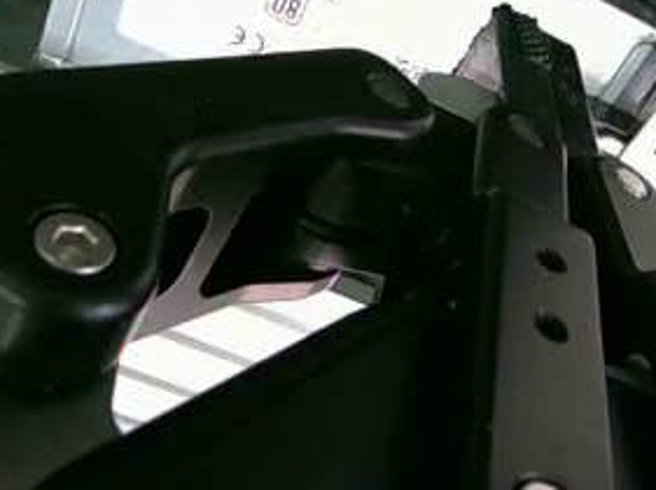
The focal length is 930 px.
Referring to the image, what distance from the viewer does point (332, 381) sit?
80 millimetres

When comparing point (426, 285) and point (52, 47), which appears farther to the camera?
point (52, 47)

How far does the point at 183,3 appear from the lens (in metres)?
0.220

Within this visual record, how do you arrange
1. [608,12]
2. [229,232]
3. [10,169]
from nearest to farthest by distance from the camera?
[10,169], [229,232], [608,12]

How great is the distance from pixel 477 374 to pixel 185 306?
0.038 metres

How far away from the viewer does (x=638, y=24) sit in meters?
0.205

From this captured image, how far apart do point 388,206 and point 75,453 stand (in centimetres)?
4.9

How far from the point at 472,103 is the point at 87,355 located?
2.75 inches

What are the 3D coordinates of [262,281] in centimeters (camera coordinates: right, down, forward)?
(-0.7, 0.4, 10.8)

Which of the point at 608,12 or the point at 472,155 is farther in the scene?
the point at 608,12

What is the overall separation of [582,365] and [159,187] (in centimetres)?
4.0

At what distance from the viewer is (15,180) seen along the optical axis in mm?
80

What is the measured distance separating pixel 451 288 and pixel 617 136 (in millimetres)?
132

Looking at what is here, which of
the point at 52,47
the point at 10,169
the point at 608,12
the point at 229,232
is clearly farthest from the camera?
the point at 52,47

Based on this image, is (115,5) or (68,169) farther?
(115,5)

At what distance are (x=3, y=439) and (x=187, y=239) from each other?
0.031 meters

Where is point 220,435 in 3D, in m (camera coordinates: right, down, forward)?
(-0.008, 0.014, 0.072)

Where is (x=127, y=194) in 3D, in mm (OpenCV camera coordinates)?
(-17, -5, 83)

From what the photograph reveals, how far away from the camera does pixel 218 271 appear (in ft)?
0.350

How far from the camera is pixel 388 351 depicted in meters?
0.086

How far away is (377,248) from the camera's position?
0.365ft

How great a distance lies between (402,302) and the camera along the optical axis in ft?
0.306

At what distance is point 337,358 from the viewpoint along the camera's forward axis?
83mm
